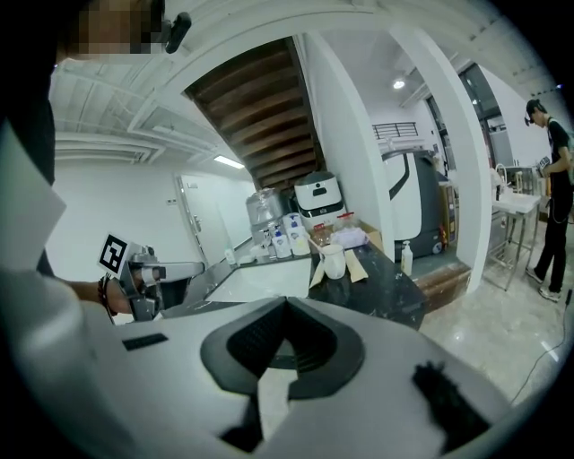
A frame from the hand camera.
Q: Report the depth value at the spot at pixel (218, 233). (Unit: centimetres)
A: Somewhere near 293.4 centimetres.
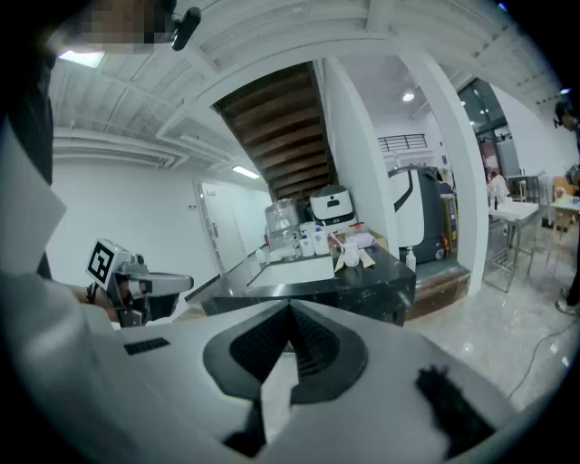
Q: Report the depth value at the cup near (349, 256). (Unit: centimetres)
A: Somewhere near 55.2 centimetres.
